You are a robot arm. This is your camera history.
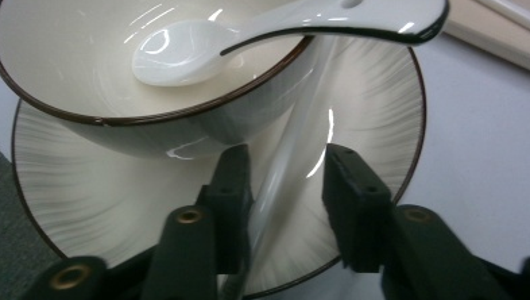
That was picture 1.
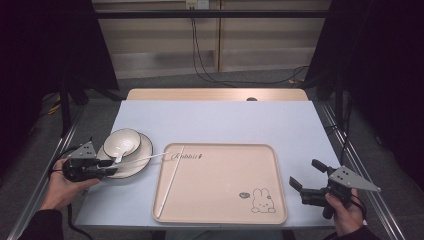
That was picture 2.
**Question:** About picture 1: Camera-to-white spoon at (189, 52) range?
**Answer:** 13.8 cm

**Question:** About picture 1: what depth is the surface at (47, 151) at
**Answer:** 12.7 cm

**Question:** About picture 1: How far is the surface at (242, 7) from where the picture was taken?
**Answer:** 13.8 cm

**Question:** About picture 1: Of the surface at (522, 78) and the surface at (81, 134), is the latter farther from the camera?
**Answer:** no

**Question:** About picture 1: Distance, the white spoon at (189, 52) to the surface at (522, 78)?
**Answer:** 18.0 cm

